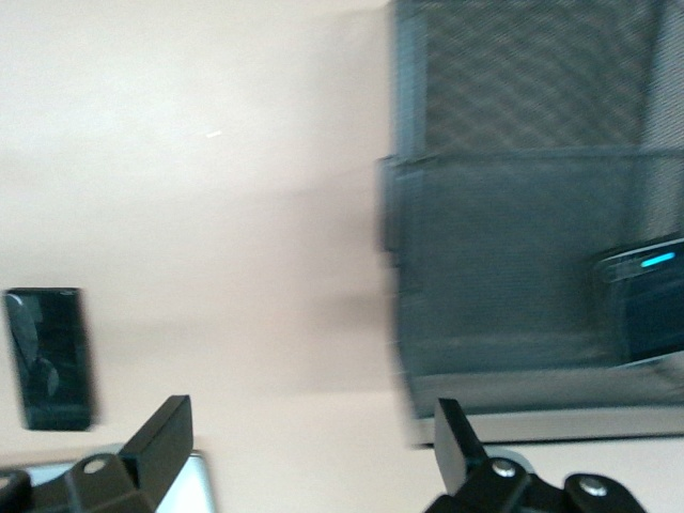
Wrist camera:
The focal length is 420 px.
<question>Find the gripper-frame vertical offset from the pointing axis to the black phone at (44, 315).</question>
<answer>down 2.9 centimetres</answer>
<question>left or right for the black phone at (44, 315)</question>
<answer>left</answer>
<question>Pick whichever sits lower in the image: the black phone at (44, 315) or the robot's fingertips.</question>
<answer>the robot's fingertips</answer>
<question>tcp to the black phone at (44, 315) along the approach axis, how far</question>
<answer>25.6 centimetres</answer>
